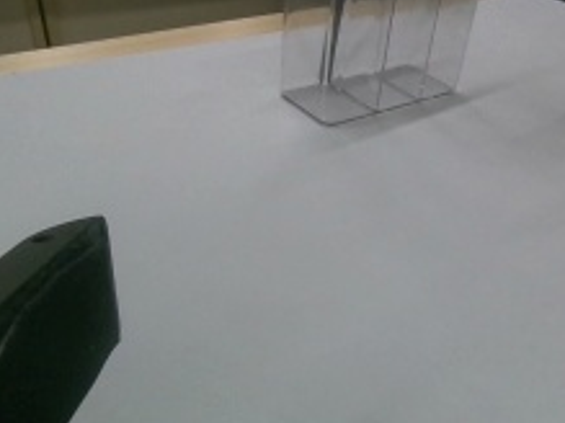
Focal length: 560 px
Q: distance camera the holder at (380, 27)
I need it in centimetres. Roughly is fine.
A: 34 centimetres
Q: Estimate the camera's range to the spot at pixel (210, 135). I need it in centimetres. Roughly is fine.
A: 35 centimetres
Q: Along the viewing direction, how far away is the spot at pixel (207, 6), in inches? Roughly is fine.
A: 65 inches
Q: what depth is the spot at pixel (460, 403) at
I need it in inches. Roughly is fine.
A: 8 inches
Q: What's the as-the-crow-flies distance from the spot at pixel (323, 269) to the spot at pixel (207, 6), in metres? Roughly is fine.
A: 1.55 metres
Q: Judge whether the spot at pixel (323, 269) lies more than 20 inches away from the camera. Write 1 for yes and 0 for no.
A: 0
